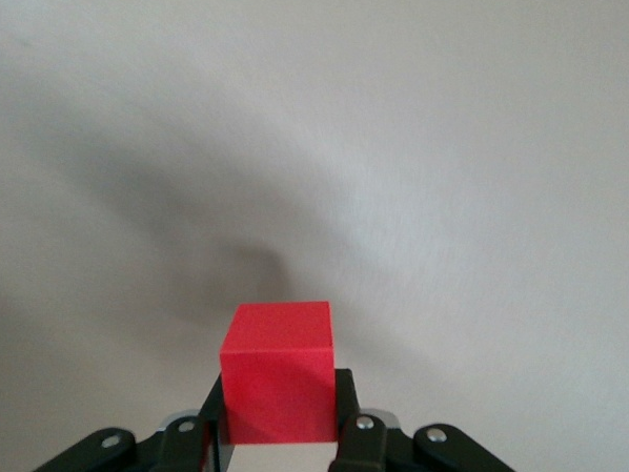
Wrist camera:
Q1. How far does the red cube near (279,372) lie from the point of view of this shot?
A1. 12.8 centimetres.

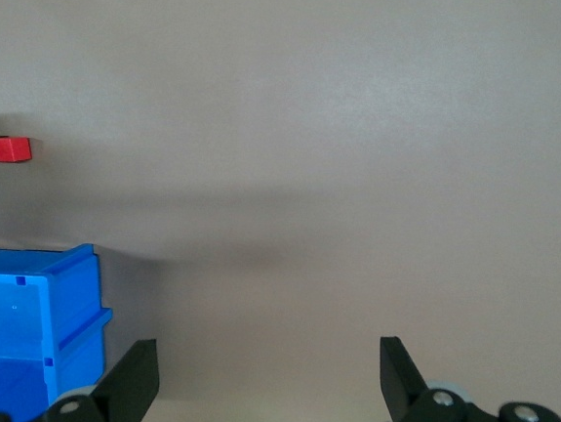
Q2. How far does the point at (24,68) lie from the point of view of this shot?
A2. 60.6 centimetres.

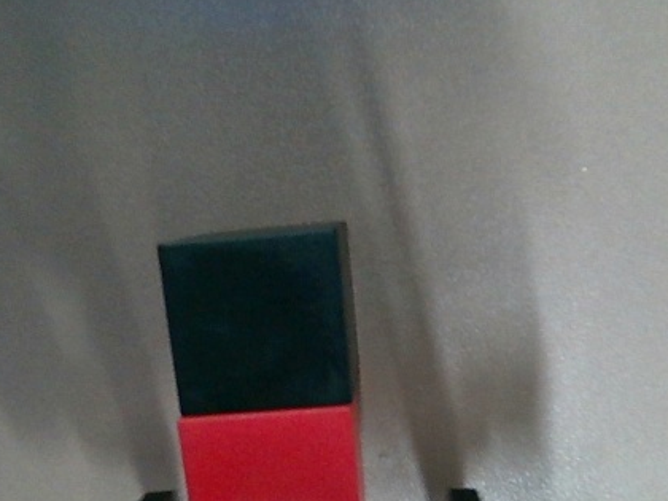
Q3. How far does the red cube near (272,489) lie from the point of view of this shot?
A3. 11.9 centimetres.

